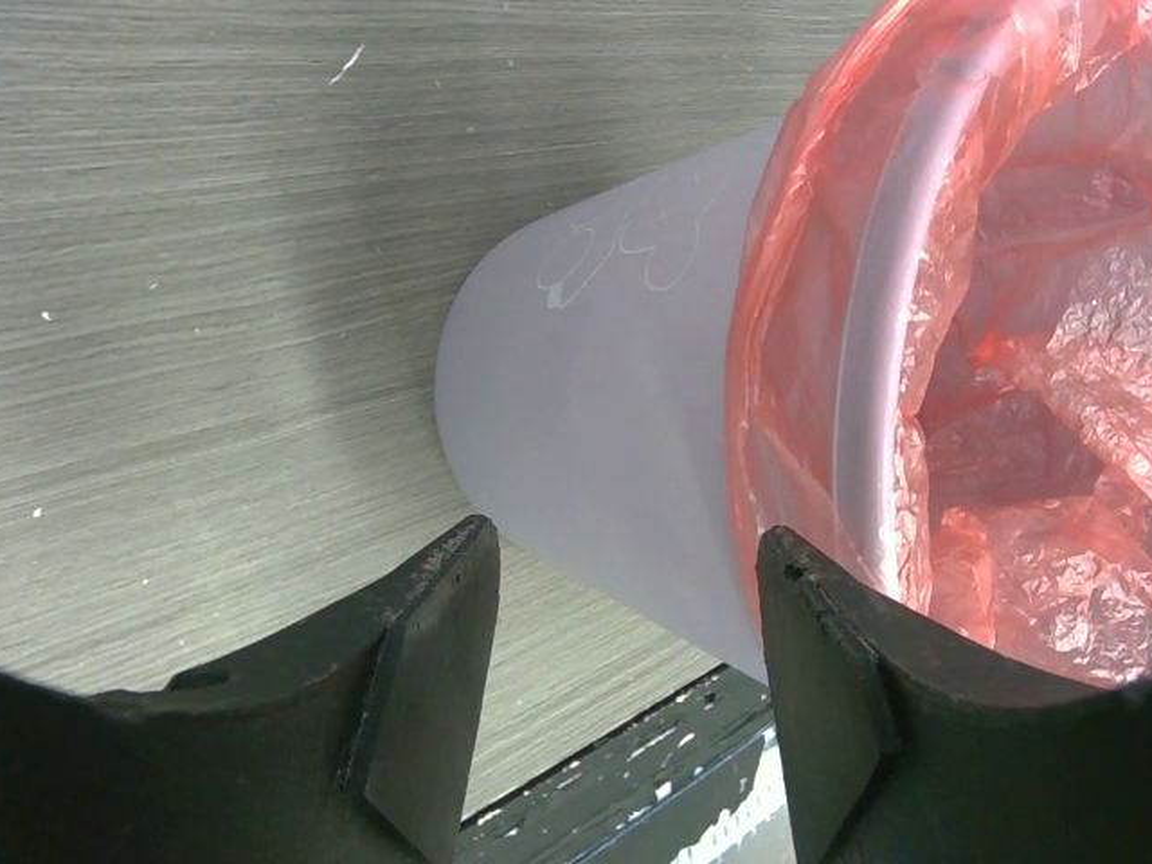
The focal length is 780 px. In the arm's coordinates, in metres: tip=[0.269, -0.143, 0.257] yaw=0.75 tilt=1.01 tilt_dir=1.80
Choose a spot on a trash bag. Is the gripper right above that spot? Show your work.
Trash bag: pixel (1007, 368)
Where the gripper would land: (293, 457)
Gap right in the image ≈ 0.202 m
Gap up in the image ≈ 0.036 m
Image right, in the arm's axes = (cos(yaw), sin(yaw)) = (cos(0.75), sin(0.75)) = (0.732, 0.682)
Image up, in the arm's axes = (-sin(yaw), cos(yaw)) = (-0.682, 0.732)
Move = gap right × image right + gap up × image up = 0.202 × (0.732, 0.682) + 0.036 × (-0.682, 0.732) = (0.123, 0.164) m
New position = tip + move = (0.269, -0.143) + (0.123, 0.164) = (0.392, 0.021) m
Distance to move = √(0.123² + 0.164²) = 0.205 m
Lined up (within 0.02 m)? 0.205 ≥ 0.02, so no
